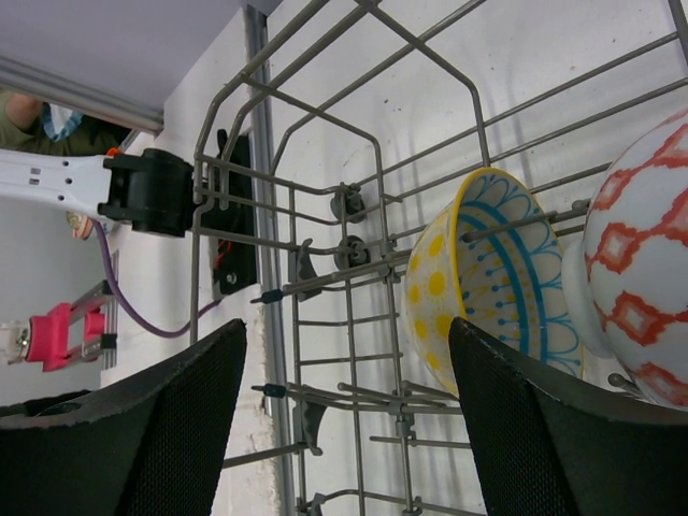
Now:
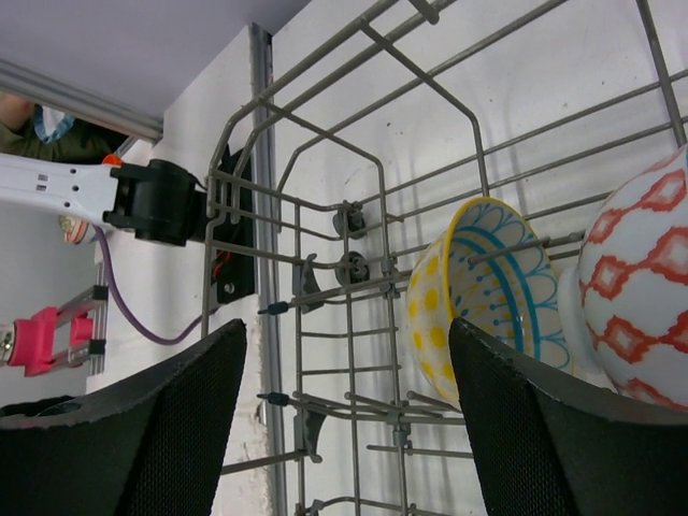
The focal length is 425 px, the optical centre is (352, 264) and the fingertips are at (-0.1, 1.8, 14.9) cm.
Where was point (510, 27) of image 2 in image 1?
out of view
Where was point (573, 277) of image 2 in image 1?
[579, 251]
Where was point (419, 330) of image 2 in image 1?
[422, 317]
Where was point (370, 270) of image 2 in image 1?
[370, 254]
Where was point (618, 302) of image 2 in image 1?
[628, 275]
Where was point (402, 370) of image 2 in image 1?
[405, 358]
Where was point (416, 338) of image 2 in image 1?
[417, 325]
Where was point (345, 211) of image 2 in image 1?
[342, 193]
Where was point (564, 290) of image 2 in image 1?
[570, 266]
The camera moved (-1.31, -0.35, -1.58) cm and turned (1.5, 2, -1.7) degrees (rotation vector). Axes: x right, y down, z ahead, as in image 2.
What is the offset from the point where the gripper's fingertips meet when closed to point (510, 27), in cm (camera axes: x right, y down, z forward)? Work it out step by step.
Same point in image 1: out of view, so can't triangulate
Depth ≈ 23.0 cm
Right of the camera ≈ 8.7 cm
Down from the camera ≈ -13.0 cm
Offset = (right, down, depth) − fingertips = (8.7, -13.0, 23.0) − (-0.1, 1.8, 14.9) = (8.8, -14.8, 8.1) cm
If I closed now, would that point be between the fingertips? no
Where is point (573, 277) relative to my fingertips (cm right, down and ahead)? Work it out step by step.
Same point in image 1: (579, 251)
Lens distortion: small
Corrected for the turn = (579, 251) rotated by (-1.5, -2, 1.7) degrees = (560, 269)
Parallax in x = 560 − 573 = -13 px
Pixels from centre = 560 − 352 = 208 px
Depth = (focal length × move right − pixels from centre × move ahead) / parallax = (425 × (-1.31) − 208 × (-1.58)) / (-13) = (-556.75 − (-328.64)) / (-13) = -228.11 / (-13) = 17.5 cm
Right of the camera = (x − centre x) × depth / focal length = (573 − 352) × 17.5 / 425 = 9.1 cm
Down from the camera = (y − centre y) × depth / focal length = (277 − 264) × 17.5 / 425 = 0.5 cm
Offset = (right, down, depth) − fingertips = (9.1, 0.5, 17.5) − (-0.1, 1.8, 14.9) = (9.2, -1.3, 2.6) cm
If I closed now, would that point be between the fingertips? no
